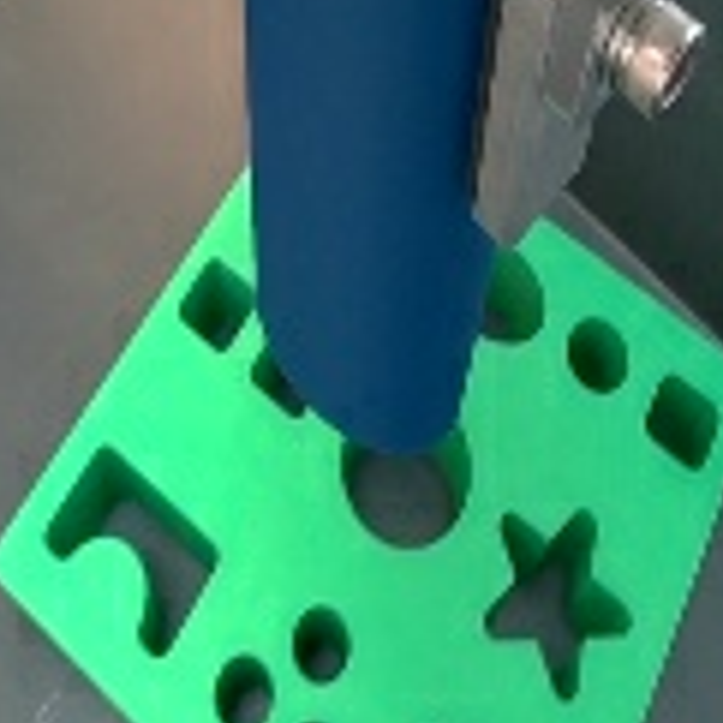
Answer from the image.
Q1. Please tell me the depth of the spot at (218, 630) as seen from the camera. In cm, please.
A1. Approximately 36.1cm

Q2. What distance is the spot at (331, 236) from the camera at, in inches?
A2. Approximately 6.2in

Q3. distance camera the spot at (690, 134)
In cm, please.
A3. Approximately 42.8cm

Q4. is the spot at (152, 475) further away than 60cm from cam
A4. No

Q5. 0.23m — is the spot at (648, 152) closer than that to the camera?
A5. No

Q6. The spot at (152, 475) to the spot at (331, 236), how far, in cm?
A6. Approximately 23.9cm

